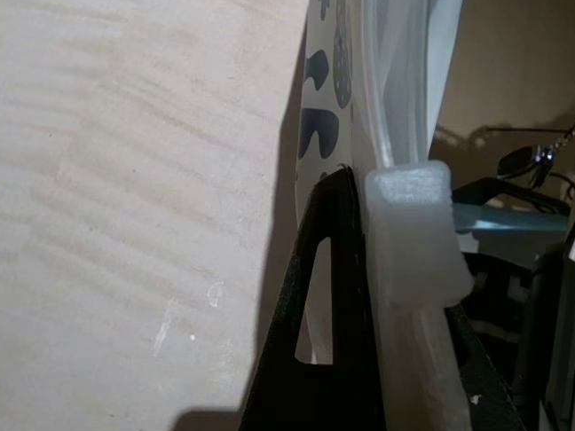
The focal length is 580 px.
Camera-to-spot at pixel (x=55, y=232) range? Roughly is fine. 21 centimeters
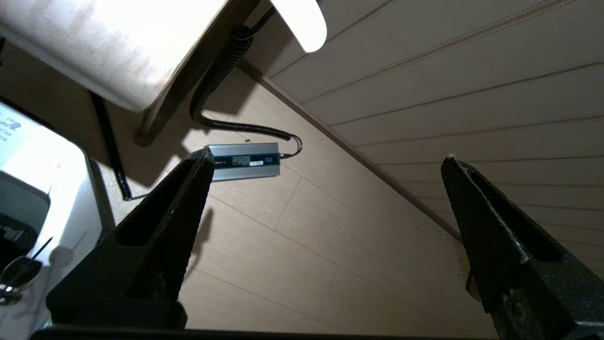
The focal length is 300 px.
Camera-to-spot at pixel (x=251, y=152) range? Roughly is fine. 94 centimeters
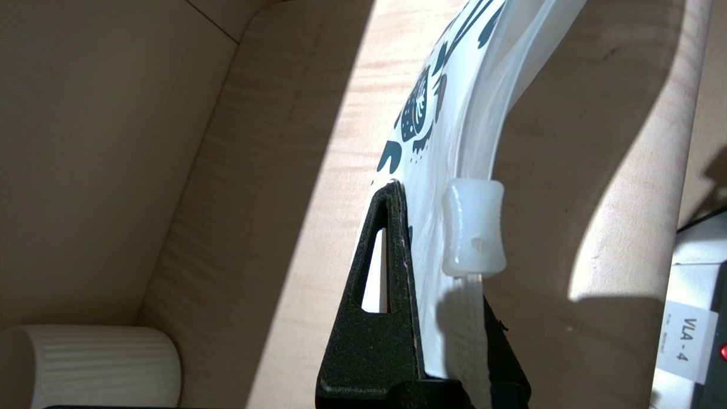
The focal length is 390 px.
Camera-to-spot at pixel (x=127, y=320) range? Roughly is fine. 33 centimeters
